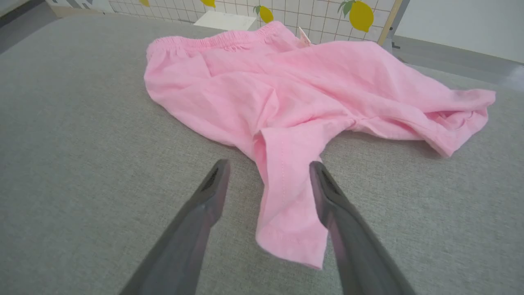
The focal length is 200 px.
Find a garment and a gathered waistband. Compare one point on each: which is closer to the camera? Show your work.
Garment: pixel (268, 93), depth ≈ 18.9 cm
Gathered waistband: pixel (231, 38), depth ≈ 26.5 cm
Depths: 18.9 < 26.5
Closer: garment
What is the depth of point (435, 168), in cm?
18.5
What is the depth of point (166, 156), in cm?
19.9
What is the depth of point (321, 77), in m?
0.209
